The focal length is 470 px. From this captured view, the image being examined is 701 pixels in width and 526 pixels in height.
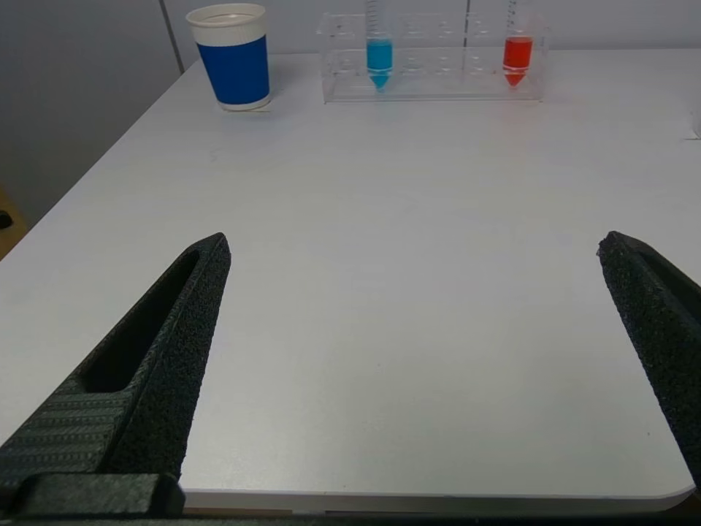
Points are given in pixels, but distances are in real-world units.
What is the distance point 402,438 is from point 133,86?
0.750 m

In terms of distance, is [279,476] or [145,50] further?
[145,50]

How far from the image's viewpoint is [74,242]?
1.186ft

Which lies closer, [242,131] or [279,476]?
[279,476]

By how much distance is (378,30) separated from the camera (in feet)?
2.101

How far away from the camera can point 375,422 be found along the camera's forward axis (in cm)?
23.0

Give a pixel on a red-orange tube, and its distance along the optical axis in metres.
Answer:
(516, 51), 0.471 metres

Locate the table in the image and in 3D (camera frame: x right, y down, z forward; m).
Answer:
(386,241), at (0.027, -0.015, 0.335)

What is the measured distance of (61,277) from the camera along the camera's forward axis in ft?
1.095

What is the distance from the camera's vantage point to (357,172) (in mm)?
410

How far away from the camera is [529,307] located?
27.8cm

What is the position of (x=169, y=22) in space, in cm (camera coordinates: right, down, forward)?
(-26.1, -35.0, 69.6)

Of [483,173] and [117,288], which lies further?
[483,173]

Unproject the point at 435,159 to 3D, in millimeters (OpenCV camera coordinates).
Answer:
(77, -92, 416)

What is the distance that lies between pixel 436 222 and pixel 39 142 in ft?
2.689

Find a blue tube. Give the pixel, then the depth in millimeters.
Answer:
(380,51), 493 millimeters

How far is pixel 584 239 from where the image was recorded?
0.321 meters

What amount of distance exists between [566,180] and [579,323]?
16.1 cm

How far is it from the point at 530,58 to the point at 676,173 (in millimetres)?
194

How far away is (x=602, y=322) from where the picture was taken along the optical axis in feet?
0.867
